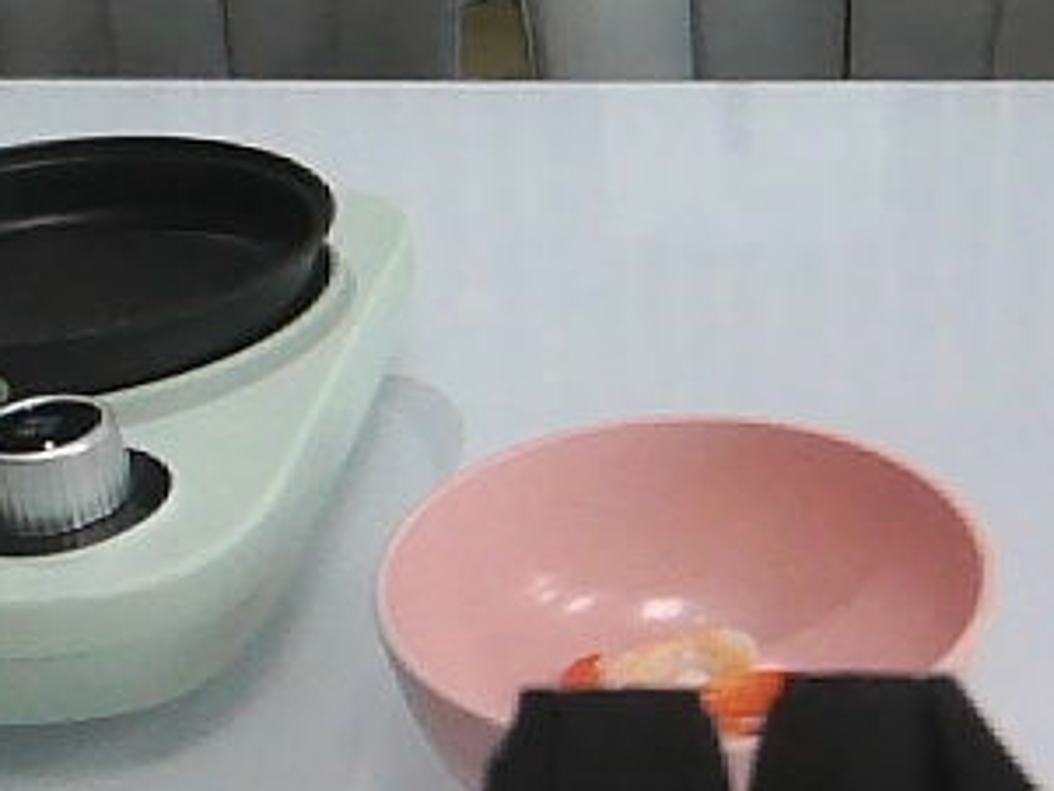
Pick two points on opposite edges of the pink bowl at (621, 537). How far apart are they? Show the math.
True size: about 13.1 cm
Edge pixels: (385, 640), (953, 502)
Size in the image = sqrt((953 - 385)^2 + (640 - 502)^2) = 585 px
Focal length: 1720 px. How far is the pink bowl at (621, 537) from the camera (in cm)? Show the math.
Distance = focal length * true size / size in the image = 1720 * 13.1 / 585 = 38.5 cm
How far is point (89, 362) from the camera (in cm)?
43.7
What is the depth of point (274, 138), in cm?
82.4
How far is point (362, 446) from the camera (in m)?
0.540
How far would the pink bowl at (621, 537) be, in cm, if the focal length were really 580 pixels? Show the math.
Distance = focal length * true size / size in the image = 580 * 13.1 / 585 = 13.0 cm
